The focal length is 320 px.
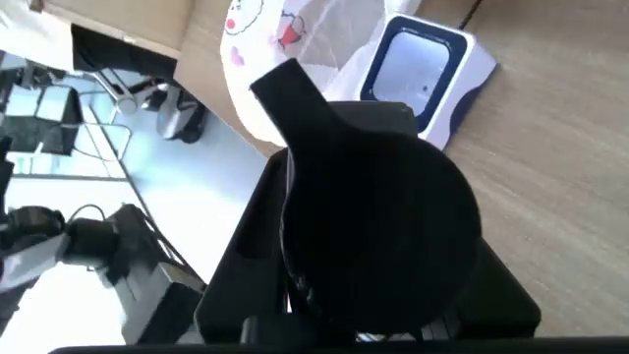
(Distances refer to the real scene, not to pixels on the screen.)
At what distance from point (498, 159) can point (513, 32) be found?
120mm

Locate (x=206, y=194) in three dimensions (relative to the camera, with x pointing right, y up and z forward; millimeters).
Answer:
(-654, -109, 1968)

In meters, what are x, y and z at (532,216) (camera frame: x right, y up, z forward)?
(0.192, -0.036, 0.281)

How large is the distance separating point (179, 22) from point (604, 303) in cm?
84.5

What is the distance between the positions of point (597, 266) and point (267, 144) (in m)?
0.421

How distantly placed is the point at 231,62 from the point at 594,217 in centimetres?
40.5

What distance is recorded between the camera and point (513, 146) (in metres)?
0.293

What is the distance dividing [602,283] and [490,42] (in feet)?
0.750

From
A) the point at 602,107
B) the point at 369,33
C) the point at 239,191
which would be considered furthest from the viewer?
the point at 239,191

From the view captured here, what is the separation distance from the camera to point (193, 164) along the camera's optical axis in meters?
2.110

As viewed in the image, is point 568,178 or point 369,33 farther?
point 369,33

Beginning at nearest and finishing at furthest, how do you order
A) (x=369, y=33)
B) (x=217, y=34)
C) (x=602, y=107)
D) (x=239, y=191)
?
(x=602, y=107)
(x=369, y=33)
(x=217, y=34)
(x=239, y=191)

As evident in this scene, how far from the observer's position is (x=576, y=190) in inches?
10.32

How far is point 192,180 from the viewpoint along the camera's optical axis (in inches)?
82.51

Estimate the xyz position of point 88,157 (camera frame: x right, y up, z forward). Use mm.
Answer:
(-2026, 168, 2875)

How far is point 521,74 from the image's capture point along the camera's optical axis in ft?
0.961

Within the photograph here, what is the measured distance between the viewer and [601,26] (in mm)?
258

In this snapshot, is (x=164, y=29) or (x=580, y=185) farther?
(x=164, y=29)

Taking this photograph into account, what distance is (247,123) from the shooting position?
1.369ft

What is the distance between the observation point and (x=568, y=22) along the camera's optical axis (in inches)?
10.74

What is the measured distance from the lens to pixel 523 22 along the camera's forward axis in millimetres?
294

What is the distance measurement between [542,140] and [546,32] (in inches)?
3.76

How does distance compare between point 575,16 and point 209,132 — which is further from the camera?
point 209,132
